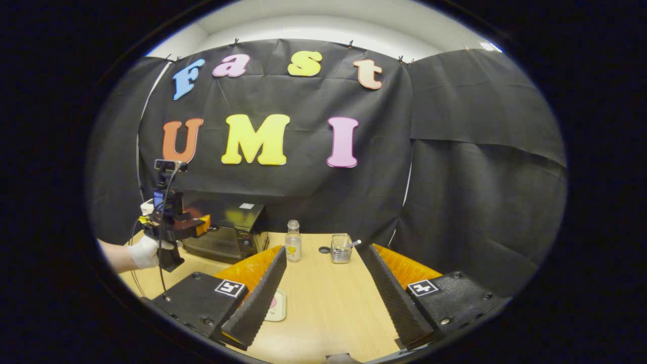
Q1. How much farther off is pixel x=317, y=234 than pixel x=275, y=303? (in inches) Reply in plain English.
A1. About 17.9 inches further away.

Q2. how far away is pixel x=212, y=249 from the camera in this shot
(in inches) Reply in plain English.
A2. Close to 17.4 inches.

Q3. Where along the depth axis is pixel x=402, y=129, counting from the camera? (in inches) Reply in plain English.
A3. Close to 34.0 inches.

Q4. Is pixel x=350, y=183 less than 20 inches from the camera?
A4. No

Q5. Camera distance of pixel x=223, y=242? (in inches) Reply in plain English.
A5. Roughly 17.1 inches from the viewpoint.

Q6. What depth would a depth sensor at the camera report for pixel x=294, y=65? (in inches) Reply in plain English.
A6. Maybe 29.1 inches.

